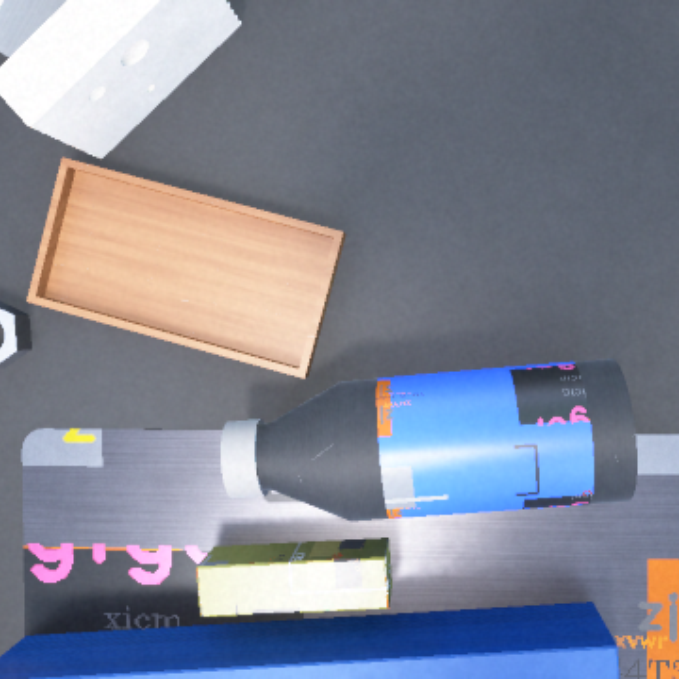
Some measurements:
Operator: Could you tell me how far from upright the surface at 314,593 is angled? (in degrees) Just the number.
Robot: 90
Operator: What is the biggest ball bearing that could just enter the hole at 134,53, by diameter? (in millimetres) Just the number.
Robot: 13
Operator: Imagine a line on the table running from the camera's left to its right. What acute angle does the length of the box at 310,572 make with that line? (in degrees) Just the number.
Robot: 4
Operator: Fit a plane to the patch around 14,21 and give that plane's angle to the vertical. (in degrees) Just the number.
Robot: 0
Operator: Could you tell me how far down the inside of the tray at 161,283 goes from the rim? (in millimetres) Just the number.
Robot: 8
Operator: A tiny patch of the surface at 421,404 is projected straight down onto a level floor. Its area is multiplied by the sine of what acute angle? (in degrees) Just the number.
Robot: 48
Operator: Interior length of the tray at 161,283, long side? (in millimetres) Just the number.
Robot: 115
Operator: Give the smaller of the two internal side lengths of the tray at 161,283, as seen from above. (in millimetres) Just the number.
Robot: 56
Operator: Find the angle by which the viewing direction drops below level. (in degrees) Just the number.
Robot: 83
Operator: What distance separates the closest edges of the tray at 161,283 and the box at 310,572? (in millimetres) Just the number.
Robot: 70
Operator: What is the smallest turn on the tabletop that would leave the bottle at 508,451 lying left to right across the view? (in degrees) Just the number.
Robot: 5
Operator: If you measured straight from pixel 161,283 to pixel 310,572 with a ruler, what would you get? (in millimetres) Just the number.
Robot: 135
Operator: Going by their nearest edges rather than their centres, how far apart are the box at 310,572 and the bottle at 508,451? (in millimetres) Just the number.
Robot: 15
